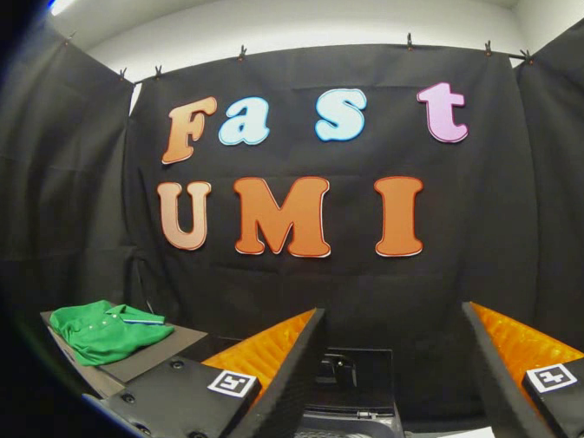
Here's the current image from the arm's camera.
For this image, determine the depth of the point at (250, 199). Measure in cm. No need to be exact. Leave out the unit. 114
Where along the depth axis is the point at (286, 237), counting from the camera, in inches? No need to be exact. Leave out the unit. 43
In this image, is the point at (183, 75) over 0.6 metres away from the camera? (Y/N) Y.
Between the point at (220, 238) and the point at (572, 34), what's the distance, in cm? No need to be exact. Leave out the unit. 176
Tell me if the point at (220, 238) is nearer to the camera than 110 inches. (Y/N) Y.
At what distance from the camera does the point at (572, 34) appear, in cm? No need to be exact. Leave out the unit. 44
